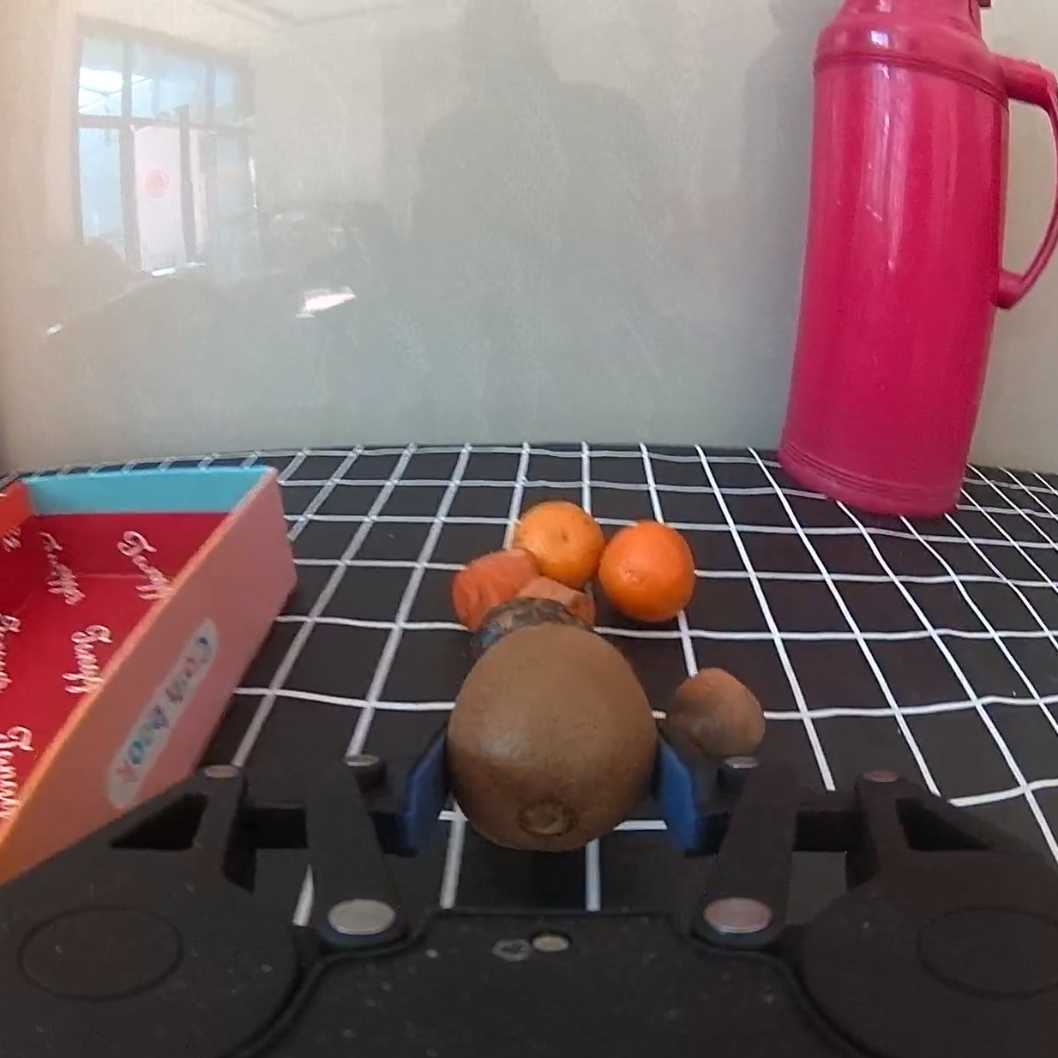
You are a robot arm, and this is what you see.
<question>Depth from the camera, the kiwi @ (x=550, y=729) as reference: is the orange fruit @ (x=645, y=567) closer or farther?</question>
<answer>Farther.</answer>
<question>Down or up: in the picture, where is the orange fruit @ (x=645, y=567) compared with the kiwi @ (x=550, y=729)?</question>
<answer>Up.</answer>
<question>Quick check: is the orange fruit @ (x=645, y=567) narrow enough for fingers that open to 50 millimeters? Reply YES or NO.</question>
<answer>YES.</answer>
